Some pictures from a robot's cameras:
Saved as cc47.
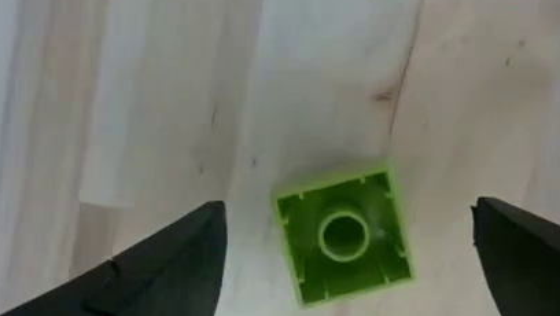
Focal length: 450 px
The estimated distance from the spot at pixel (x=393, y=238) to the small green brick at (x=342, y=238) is 1.4 centimeters.
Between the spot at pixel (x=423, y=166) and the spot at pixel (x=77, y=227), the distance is 10.8 centimeters.
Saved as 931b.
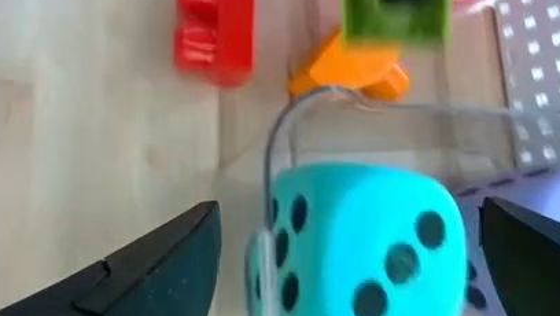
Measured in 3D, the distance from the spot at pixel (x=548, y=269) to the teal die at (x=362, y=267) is 10.6 centimeters.
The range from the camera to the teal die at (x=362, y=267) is 18.0 centimeters.
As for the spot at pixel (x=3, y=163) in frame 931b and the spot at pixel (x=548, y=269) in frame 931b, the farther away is the spot at pixel (x=3, y=163) in frame 931b.
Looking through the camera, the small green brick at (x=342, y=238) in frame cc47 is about 12.0 centimeters away.
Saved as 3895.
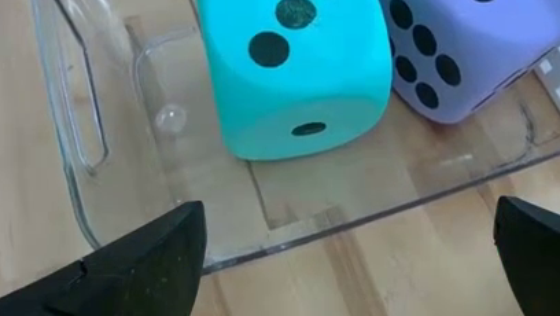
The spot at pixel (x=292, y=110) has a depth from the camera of 19.3 centimeters.
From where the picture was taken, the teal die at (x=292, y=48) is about 18.7 centimeters away.
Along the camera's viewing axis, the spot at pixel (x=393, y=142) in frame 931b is 29.8 centimeters out.
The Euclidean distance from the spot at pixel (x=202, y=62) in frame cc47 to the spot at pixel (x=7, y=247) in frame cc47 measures 8.4 centimeters.
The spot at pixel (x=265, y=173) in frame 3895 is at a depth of 25.6 centimeters.
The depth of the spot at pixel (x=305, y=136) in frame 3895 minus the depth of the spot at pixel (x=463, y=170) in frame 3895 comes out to -3.8 centimeters.
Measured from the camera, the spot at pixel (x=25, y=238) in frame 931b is 21.0 centimeters away.
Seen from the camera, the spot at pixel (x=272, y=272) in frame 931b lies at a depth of 20.5 centimeters.
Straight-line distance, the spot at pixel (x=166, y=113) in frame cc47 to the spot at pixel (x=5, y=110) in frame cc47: 4.8 centimeters.
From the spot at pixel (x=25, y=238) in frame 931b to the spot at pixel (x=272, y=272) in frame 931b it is 11.1 centimeters.
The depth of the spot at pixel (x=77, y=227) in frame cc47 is 14.4 centimeters.
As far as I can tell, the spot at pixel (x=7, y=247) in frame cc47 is 14.7 centimeters from the camera.
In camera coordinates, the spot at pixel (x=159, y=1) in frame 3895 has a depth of 28.8 centimeters.
